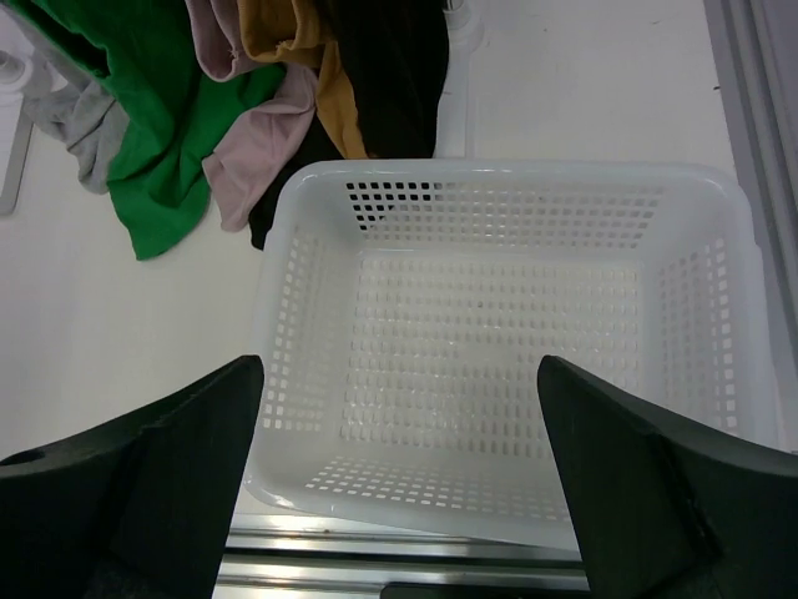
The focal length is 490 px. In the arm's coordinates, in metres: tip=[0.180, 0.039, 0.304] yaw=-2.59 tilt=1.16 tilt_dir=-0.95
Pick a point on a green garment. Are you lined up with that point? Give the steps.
Green garment: pixel (134, 44)
Going straight down, the gripper lands at: (457, 419)
Gap right in the picture ≈ -0.258 m
Gap up in the picture ≈ 0.312 m
Picture right, in the arm's axes = (cos(yaw), sin(yaw)) = (cos(-2.59), sin(-2.59)) = (-0.852, -0.524)
Picture up, in the arm's axes = (-sin(yaw), cos(yaw)) = (0.524, -0.852)
Move = gap right * picture right + gap up * picture up = -0.258 * (-0.852, -0.524) + 0.312 * (0.524, -0.852) = (0.383, -0.131) m
Goal = tip + move = (0.180, 0.039) + (0.383, -0.131) = (0.563, -0.092) m
Length of the move = sqrt(0.383^2 + (-0.131)^2) = 0.405 m
Lined up (within 0.02 m)? 0.405 >= 0.02, so no
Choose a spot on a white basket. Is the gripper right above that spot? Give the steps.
White basket: pixel (422, 283)
Going straight down, the gripper lands at: (457, 419)
Gap right in the picture ≈ -0.028 m
Gap up in the picture ≈ 0.126 m
Picture right, in the arm's axes = (cos(yaw), sin(yaw)) = (cos(-2.59), sin(-2.59)) = (-0.852, -0.524)
Picture up, in the arm's axes = (-sin(yaw), cos(yaw)) = (0.524, -0.852)
Move = gap right * picture right + gap up * picture up = -0.028 * (-0.852, -0.524) + 0.126 * (0.524, -0.852) = (0.090, -0.093) m
Goal = tip + move = (0.180, 0.039) + (0.090, -0.093) = (0.270, -0.054) m
Length of the move = sqrt(0.090^2 + (-0.093)^2) = 0.129 m
Lined up (within 0.02 m)? 0.129 >= 0.02, so no
